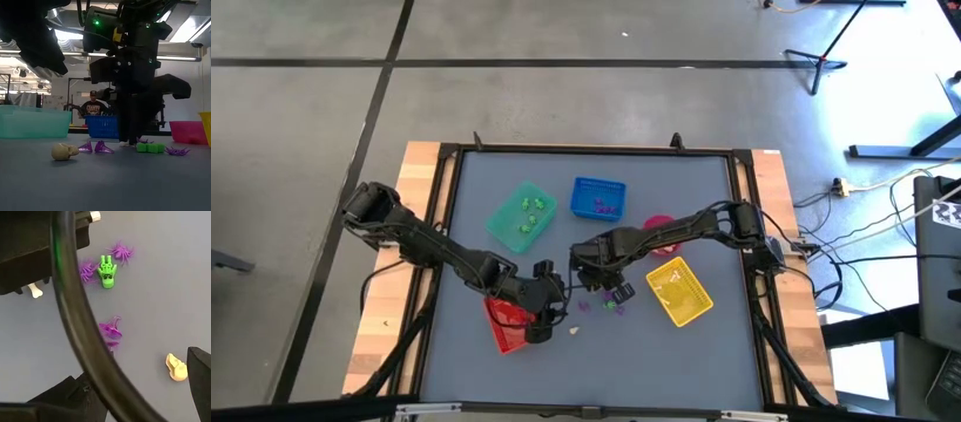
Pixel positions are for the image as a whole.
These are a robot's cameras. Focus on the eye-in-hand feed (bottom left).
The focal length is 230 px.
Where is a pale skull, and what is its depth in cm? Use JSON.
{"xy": [175, 367], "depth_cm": 19.6}
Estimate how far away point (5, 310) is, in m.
0.211
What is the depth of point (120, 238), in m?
0.258
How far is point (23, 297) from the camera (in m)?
0.218
